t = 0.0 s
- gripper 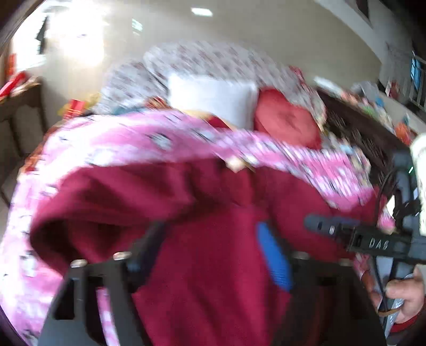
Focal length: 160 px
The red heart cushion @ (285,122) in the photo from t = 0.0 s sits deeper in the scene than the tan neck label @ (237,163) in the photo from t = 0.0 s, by 424 mm.
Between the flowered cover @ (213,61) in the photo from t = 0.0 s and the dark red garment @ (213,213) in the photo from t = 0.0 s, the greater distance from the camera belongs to the flowered cover.
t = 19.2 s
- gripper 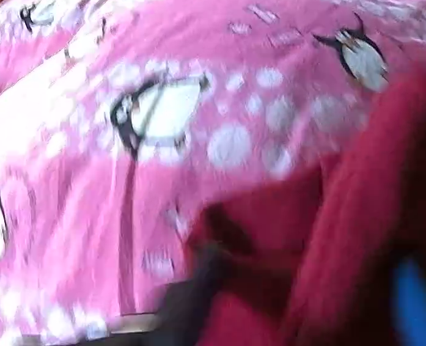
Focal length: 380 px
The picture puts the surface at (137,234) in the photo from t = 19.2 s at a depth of 162 mm.
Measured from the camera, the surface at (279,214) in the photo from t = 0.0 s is 234 mm away.
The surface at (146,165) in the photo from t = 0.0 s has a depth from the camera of 223 mm.
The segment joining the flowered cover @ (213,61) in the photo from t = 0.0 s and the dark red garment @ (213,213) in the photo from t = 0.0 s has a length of 777 mm.
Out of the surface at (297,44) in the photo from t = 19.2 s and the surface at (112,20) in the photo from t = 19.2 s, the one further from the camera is the surface at (112,20) in the photo from t = 19.2 s.
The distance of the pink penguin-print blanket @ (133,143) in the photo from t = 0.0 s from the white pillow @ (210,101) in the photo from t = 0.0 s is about 470 mm.
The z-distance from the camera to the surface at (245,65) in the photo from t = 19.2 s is 200 mm.
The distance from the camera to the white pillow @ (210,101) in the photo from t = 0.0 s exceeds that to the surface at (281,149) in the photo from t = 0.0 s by 191 mm.
